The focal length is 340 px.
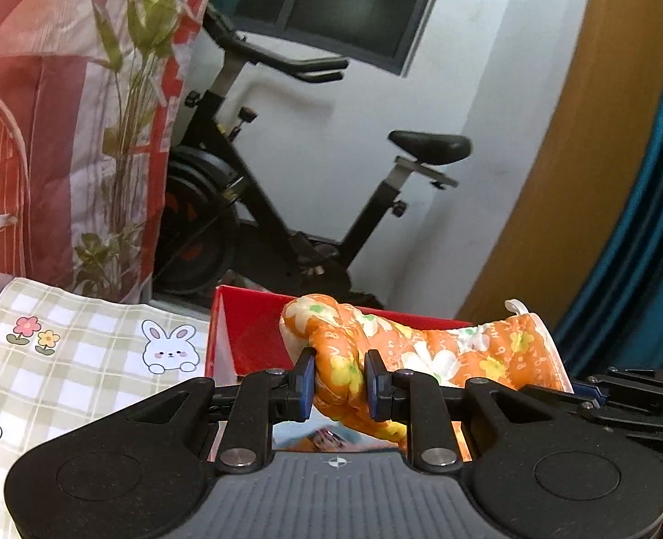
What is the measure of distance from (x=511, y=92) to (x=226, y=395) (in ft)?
3.631

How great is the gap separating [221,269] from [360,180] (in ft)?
1.958

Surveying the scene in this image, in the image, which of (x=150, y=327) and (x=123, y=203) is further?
(x=123, y=203)

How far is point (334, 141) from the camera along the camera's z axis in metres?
1.175

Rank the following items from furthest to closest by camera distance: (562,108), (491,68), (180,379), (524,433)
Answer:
(491,68), (562,108), (180,379), (524,433)

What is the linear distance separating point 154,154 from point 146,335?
0.541 m

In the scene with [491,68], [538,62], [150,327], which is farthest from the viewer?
[491,68]

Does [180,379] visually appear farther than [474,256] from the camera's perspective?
No

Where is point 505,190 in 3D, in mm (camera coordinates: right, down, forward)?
(460, -212, 806)

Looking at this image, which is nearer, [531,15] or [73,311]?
[73,311]

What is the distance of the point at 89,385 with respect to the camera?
0.919ft

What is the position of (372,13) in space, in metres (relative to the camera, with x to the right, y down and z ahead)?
(0.152, -1.004, 1.049)

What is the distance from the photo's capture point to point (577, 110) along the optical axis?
1.798ft

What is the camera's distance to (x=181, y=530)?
38 mm

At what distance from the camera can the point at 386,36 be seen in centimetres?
109.6

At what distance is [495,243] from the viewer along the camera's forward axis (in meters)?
0.788

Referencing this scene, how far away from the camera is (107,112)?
0.474 metres

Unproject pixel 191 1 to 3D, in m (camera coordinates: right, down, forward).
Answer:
(-0.318, -0.605, 0.540)

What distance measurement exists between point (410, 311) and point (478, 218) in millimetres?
454

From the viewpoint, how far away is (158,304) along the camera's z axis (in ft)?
3.478

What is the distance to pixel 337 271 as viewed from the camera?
871 mm

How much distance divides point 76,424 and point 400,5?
1.522m

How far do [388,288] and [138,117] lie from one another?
1170mm
